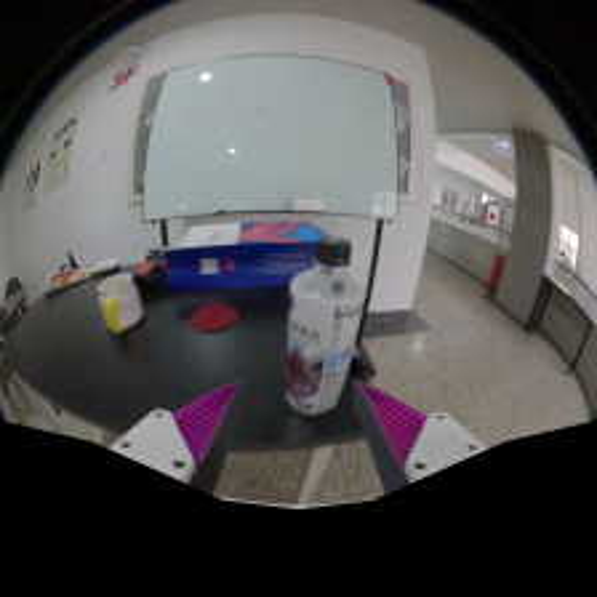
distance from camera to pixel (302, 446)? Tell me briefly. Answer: From the viewpoint of this photo, pixel (302, 446) is 21.6 cm away.
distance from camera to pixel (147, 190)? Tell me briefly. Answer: From the viewpoint of this photo, pixel (147, 190) is 81.2 cm away.
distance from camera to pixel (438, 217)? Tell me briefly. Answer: From the viewpoint of this photo, pixel (438, 217) is 410.4 cm away.
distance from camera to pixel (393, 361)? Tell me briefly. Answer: From the viewpoint of this photo, pixel (393, 361) is 149.3 cm away.
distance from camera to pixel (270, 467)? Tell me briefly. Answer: From the viewpoint of this photo, pixel (270, 467) is 81.6 cm away.
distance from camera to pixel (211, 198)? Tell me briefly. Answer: From the viewpoint of this photo, pixel (211, 198) is 88.8 cm away.
